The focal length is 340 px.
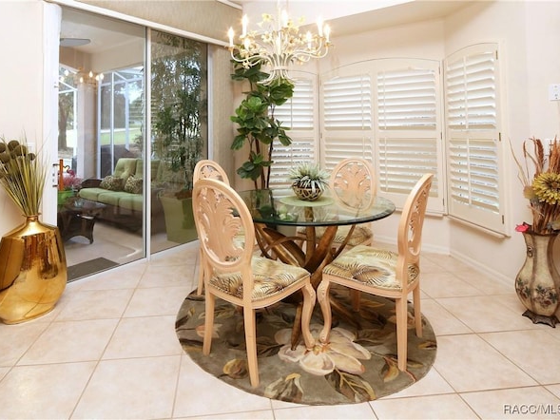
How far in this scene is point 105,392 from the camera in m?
1.63

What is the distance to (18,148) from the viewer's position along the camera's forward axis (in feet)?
7.51

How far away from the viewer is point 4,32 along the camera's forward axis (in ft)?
7.79

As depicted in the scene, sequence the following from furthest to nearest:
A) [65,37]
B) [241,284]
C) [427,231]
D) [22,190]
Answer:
[427,231] > [65,37] > [22,190] > [241,284]

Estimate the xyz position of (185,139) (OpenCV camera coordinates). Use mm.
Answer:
(-1100, -826, 3944)

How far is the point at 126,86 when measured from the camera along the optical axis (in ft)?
10.9

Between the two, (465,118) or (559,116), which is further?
(465,118)

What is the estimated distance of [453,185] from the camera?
3633 mm

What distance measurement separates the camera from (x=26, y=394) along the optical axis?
1.62 m

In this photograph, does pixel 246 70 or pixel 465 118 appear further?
pixel 246 70

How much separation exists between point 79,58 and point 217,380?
2.89m

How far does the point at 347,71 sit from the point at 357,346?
329 centimetres

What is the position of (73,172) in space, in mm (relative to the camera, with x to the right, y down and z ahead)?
(-1838, -334, 2984)

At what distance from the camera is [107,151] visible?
3.23m

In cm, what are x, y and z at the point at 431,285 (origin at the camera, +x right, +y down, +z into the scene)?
(130, 65, 298)

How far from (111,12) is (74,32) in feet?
1.21

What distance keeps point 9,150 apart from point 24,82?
598mm

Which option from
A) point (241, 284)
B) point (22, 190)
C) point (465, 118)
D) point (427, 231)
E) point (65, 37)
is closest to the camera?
point (241, 284)

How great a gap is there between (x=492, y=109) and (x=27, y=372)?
12.5 feet

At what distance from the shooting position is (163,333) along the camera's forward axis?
7.18 ft

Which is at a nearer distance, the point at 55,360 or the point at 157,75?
the point at 55,360

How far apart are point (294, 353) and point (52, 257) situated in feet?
5.90

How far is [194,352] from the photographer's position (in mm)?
1977
